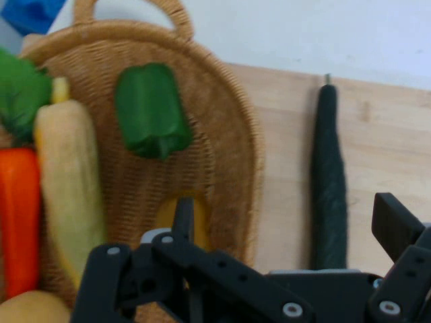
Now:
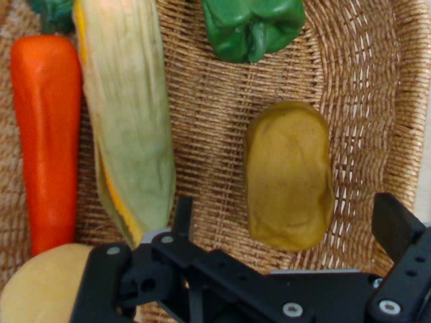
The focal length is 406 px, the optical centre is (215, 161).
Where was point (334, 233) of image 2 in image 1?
hidden
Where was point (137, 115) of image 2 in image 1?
[76, 201]
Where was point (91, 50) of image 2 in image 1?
[46, 158]
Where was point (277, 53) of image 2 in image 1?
[182, 151]
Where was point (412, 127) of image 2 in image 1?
[252, 209]
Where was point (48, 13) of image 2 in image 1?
[17, 133]
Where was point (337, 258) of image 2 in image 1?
hidden
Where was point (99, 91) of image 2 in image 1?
[51, 186]
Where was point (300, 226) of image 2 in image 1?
hidden
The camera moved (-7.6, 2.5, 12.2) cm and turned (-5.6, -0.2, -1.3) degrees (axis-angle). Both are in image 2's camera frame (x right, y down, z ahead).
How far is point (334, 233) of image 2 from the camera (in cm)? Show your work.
In image 1: hidden, so can't triangulate
Estimated depth: about 26.8 cm
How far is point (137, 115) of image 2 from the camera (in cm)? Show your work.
In image 1: (76, 201)
Lens distortion: small
Without the rotation = (76, 201) rotated by (5.6, 0.2, 1.3) degrees = (78, 158)
Parallax in x = 78 - 137 = -59 px
Pixels from centre = 78 - 215 = -137 px
Depth = (focal length * move right - pixels from centre * move ahead) / parallax = (406 * (-7.6) - (-137) * 12.2) / (-59) = (-3085.6 - (-1671.4)) / (-59) = -1414.2 / (-59) = 24.0 cm
